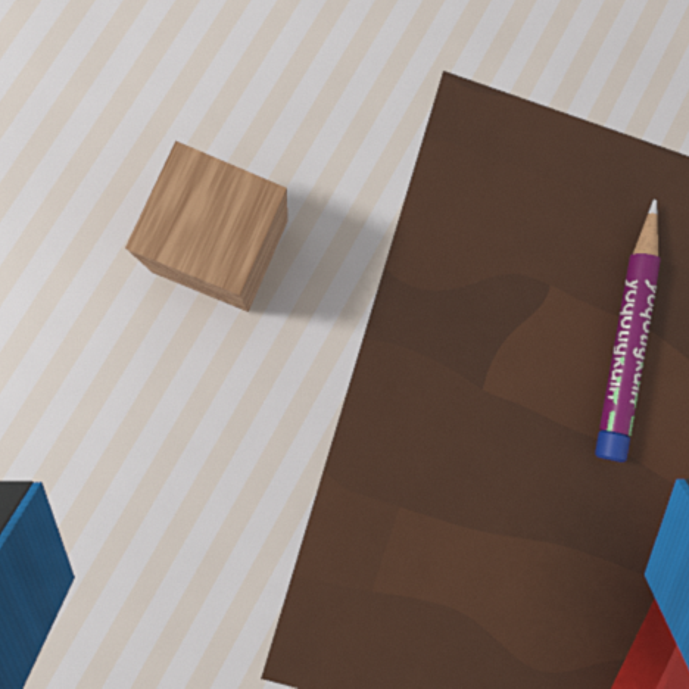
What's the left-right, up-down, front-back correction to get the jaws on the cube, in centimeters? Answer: 4.6 left, 0.8 up, 11.5 forward
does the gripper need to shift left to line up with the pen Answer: no
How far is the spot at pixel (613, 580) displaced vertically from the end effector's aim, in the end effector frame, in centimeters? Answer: 12.0 down
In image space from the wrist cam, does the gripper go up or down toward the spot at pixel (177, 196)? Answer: up
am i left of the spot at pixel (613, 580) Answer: yes
